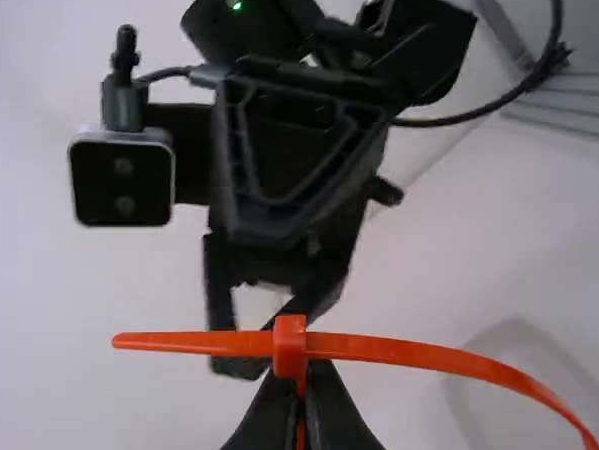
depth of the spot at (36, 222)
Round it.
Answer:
60cm
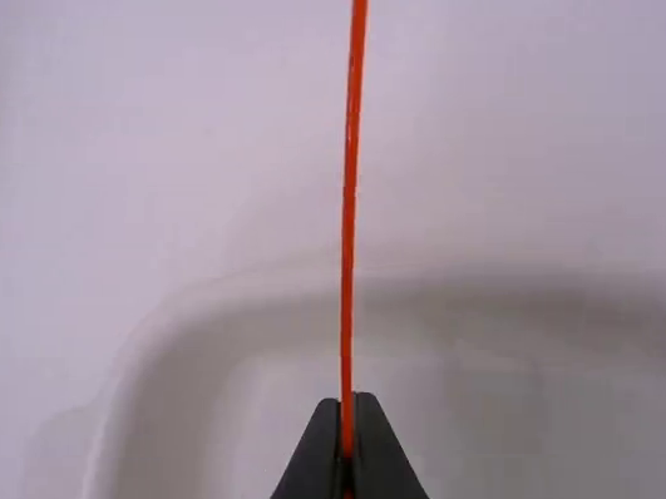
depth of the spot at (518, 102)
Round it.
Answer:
18cm
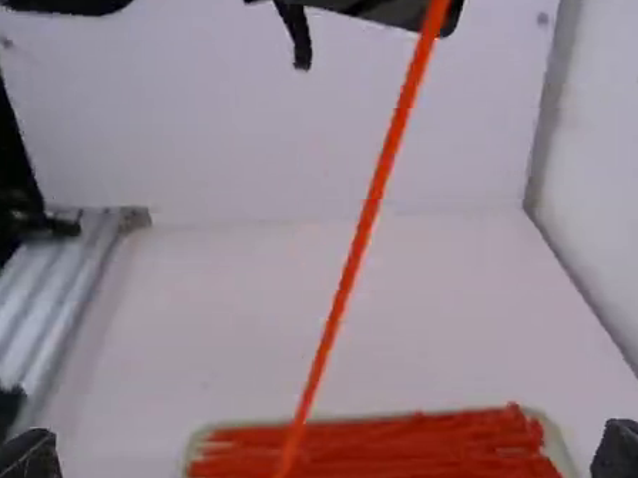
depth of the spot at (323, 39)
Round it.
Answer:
77cm
